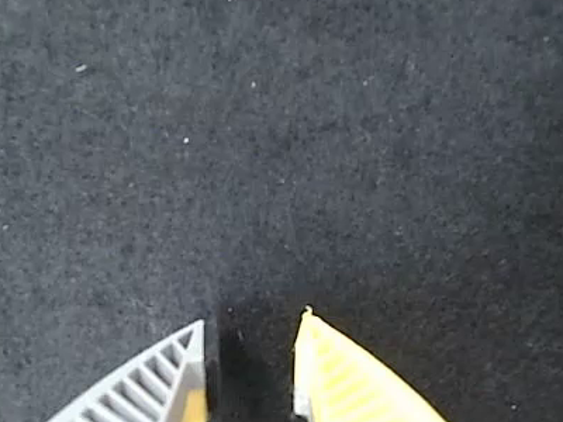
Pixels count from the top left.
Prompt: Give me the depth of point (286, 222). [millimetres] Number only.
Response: 122

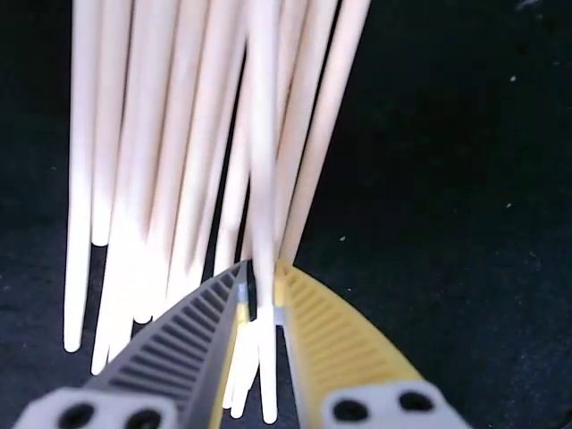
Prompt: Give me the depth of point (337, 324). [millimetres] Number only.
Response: 99

